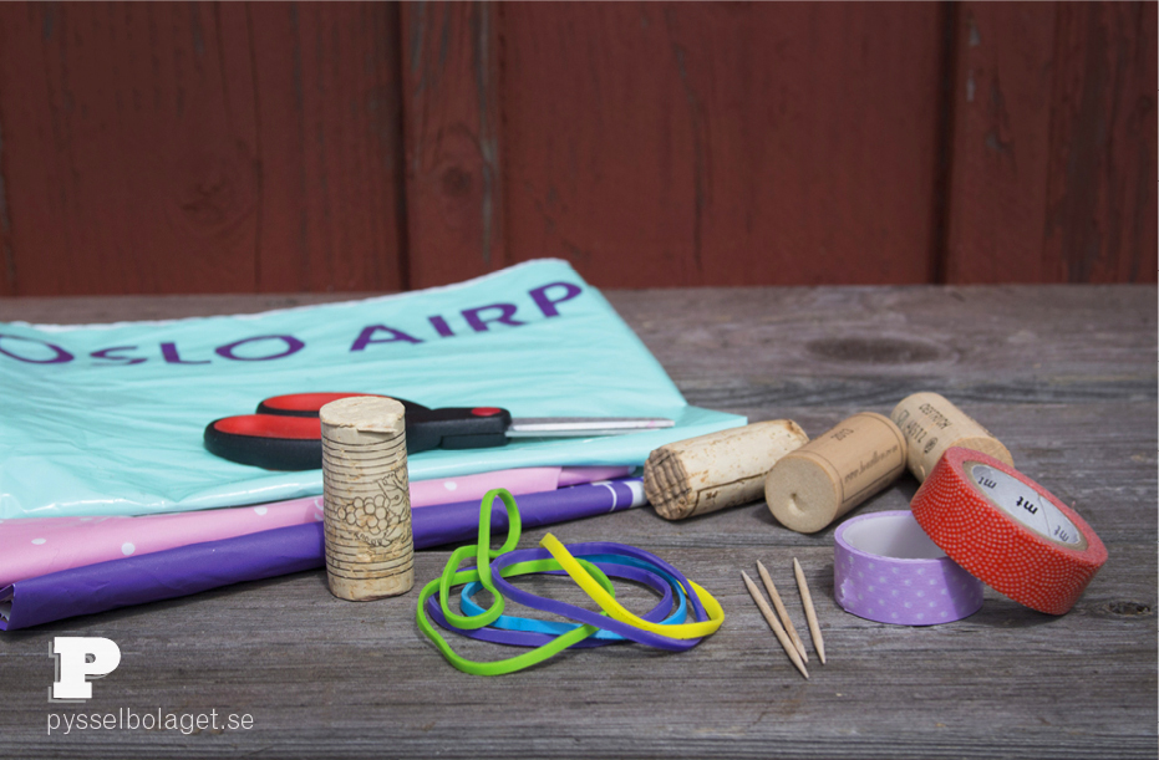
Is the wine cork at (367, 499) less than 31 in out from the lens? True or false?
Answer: True
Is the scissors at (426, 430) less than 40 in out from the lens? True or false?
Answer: True
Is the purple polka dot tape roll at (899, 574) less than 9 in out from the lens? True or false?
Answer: False
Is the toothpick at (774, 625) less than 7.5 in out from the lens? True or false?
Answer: False
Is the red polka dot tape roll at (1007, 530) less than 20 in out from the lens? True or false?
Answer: True
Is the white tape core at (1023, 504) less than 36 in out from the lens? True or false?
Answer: True
